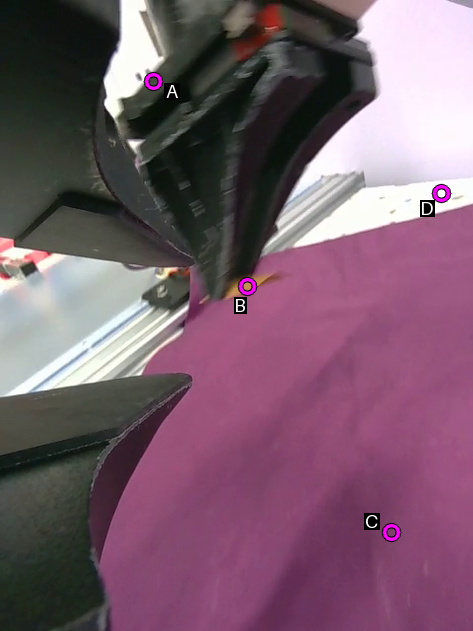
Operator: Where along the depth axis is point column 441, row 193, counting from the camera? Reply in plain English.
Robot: Estimated at 17.7 inches.
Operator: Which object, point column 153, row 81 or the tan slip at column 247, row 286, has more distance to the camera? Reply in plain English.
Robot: The tan slip at column 247, row 286 is deeper.
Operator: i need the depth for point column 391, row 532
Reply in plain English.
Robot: 6.6 inches from the camera.
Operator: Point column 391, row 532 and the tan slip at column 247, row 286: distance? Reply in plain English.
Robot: Approximately 5.3 inches.
